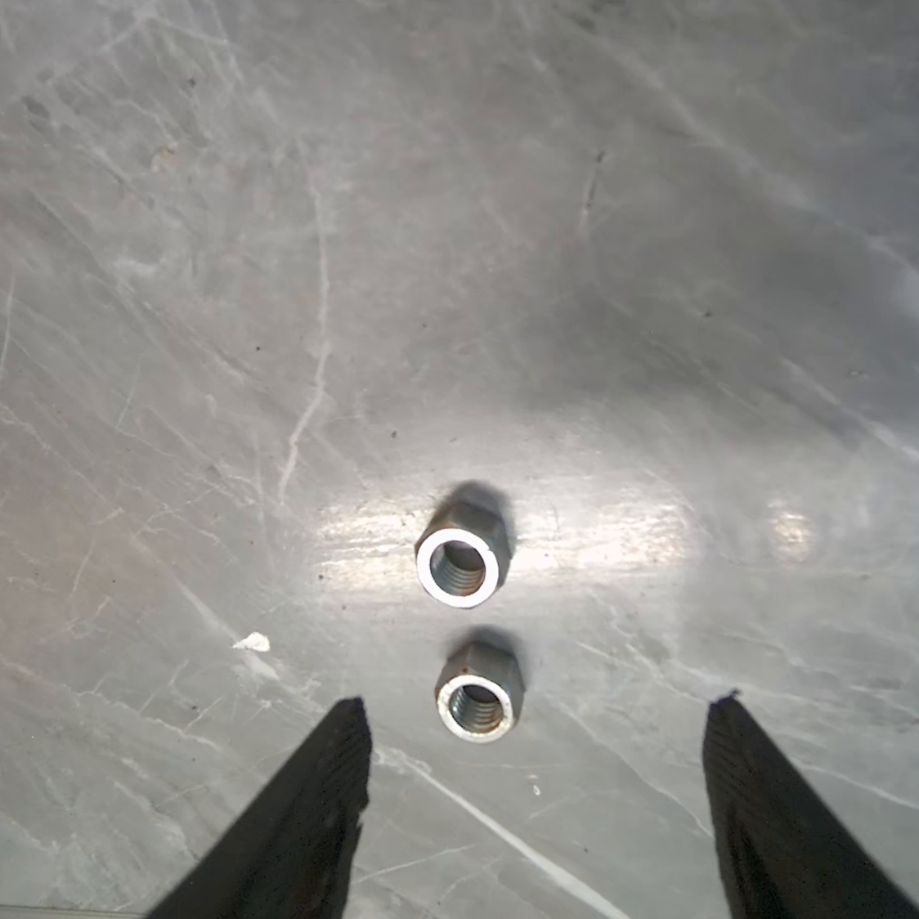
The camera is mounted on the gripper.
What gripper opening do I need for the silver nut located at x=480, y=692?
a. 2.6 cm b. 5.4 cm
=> a. 2.6 cm
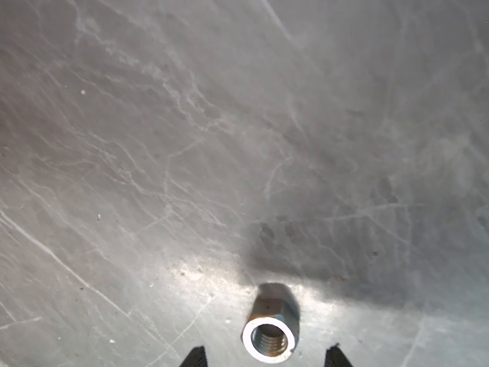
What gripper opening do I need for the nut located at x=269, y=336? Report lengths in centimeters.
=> 2.3 cm
